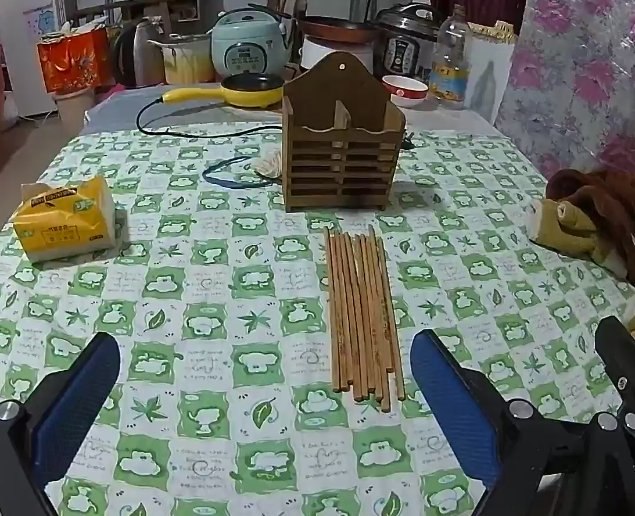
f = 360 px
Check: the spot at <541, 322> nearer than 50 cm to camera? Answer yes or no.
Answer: yes
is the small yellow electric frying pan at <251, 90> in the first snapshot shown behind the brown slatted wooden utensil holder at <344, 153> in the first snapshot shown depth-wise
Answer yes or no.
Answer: yes
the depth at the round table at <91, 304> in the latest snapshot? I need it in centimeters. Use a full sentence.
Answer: The depth of the round table at <91, 304> in the latest snapshot is 31.8 cm.
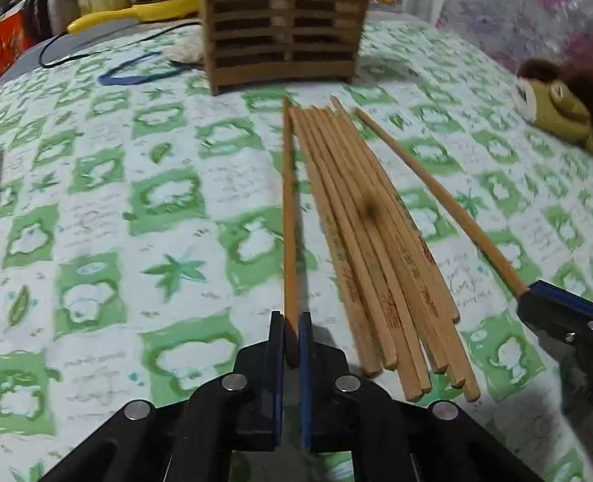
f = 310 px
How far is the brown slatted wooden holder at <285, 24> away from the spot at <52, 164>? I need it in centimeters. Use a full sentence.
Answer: From the brown slatted wooden holder at <285, 24> to the spot at <52, 164> it is 21.9 cm.
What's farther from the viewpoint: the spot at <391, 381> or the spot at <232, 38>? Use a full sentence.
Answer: Of the two, the spot at <391, 381> and the spot at <232, 38>, the farther is the spot at <232, 38>.
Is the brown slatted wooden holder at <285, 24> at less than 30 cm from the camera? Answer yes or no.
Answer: yes
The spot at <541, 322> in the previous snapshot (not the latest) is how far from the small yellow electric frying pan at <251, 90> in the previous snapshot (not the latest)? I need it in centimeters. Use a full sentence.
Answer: The segment joining the small yellow electric frying pan at <251, 90> in the previous snapshot (not the latest) and the spot at <541, 322> in the previous snapshot (not the latest) has a length of 69.4 cm.
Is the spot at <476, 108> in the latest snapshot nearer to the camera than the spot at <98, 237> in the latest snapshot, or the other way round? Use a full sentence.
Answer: Of the spot at <98, 237> in the latest snapshot and the spot at <476, 108> in the latest snapshot, the lower depth value goes to the spot at <98, 237> in the latest snapshot.
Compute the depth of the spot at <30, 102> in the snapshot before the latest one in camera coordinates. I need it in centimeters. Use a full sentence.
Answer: Looking through the camera, the spot at <30, 102> in the snapshot before the latest one is about 175.1 cm away.
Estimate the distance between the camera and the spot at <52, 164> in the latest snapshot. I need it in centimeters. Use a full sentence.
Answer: The z-distance from the camera to the spot at <52, 164> in the latest snapshot is 18.1 cm.
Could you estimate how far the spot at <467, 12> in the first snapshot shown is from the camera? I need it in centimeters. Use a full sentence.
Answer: The depth of the spot at <467, 12> in the first snapshot shown is 88.2 cm.
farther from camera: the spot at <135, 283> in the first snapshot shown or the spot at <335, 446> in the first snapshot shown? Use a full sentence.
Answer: Given the spot at <135, 283> in the first snapshot shown and the spot at <335, 446> in the first snapshot shown, the farther one from the lens is the spot at <135, 283> in the first snapshot shown.
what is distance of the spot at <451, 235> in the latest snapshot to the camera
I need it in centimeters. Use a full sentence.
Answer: The estimated depth of the spot at <451, 235> in the latest snapshot from the camera is 17.1 cm.
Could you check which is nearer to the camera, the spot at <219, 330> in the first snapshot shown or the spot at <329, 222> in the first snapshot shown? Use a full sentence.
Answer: Looking at the spot at <219, 330> in the first snapshot shown and the spot at <329, 222> in the first snapshot shown, what sits nearer the lens is the spot at <219, 330> in the first snapshot shown.
